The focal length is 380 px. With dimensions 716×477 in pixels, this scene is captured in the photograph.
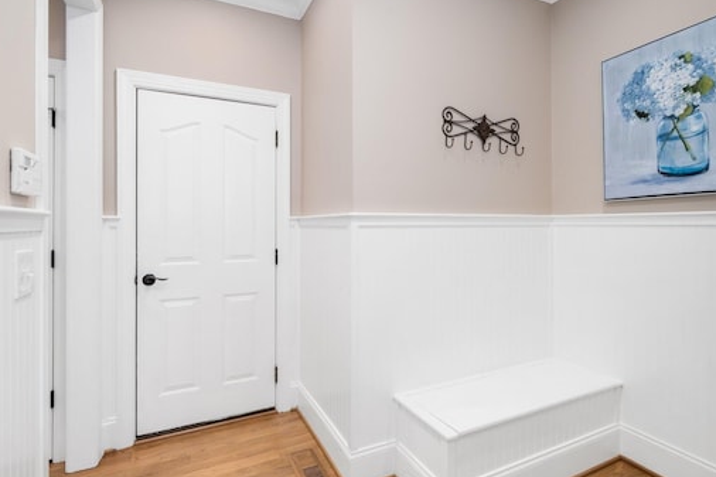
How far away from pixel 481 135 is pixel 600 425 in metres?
1.62

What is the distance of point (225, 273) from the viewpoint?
2.34 meters

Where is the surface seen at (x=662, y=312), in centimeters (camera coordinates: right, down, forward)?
(147, 36, 184)

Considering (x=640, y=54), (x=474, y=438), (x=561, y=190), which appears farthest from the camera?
(x=561, y=190)

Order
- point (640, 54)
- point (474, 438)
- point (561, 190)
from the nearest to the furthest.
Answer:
point (474, 438) → point (640, 54) → point (561, 190)

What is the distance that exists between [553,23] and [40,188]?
272 cm

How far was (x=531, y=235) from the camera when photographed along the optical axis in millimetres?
2263

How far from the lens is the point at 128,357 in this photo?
6.95 ft

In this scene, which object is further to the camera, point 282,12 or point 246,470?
point 282,12

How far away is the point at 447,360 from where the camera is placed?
2002 millimetres

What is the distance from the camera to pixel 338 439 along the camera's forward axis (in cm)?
190

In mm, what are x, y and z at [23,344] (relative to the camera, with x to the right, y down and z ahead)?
(-897, 285, 1041)

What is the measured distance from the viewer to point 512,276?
2.20 meters

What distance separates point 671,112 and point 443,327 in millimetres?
1486

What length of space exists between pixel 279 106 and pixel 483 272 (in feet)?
5.30

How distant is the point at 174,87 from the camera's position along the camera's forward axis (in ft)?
7.17

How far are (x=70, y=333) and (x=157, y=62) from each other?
150 centimetres

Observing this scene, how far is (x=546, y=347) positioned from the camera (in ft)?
7.60

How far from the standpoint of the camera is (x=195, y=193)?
2.25 metres

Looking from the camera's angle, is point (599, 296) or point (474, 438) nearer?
point (474, 438)

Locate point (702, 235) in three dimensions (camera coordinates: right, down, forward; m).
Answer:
(1.53, -0.01, 1.69)

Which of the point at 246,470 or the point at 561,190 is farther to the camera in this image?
the point at 561,190

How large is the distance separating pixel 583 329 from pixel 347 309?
1395 mm
